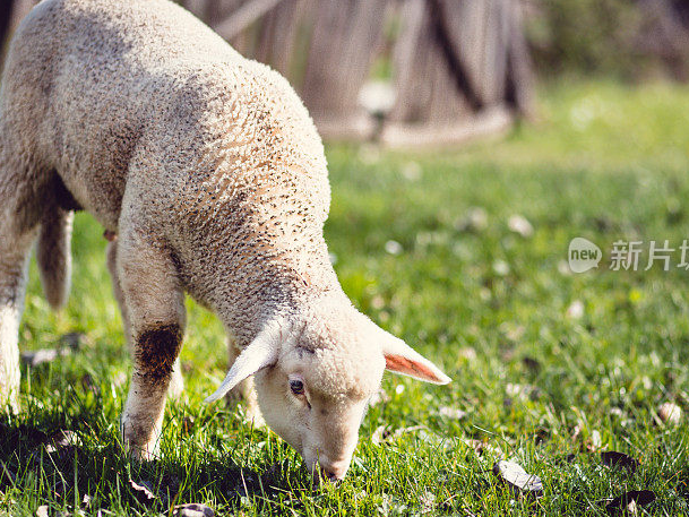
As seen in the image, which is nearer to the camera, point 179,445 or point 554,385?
point 179,445

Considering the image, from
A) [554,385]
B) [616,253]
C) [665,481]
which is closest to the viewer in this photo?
[665,481]

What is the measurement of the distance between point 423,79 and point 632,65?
603 centimetres

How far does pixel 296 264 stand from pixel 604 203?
156 inches

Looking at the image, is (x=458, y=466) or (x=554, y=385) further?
(x=554, y=385)

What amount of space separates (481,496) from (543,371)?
1116mm

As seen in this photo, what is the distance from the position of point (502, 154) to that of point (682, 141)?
7.53 ft

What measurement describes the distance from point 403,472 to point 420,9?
6.11 meters

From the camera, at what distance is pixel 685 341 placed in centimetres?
384

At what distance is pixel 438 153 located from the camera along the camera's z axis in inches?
326

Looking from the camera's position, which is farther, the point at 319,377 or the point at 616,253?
the point at 616,253

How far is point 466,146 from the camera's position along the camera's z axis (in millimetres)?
8781

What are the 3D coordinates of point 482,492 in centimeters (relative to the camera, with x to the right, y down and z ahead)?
(46, 78, 263)

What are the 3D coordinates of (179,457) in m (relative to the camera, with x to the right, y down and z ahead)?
(-0.56, 0.68, 2.74)

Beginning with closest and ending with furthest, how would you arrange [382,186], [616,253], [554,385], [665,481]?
[665,481] → [554,385] → [616,253] → [382,186]

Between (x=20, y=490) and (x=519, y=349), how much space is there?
89.3 inches

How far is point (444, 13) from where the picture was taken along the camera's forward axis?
319 inches

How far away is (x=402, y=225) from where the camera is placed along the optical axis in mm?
5256

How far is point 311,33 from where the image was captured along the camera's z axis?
22.8 feet

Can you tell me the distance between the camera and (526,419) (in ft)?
10.4

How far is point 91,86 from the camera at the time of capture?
282cm

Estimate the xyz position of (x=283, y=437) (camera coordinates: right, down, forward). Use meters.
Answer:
(-0.19, 0.56, 2.52)

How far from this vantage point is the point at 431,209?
5550 mm
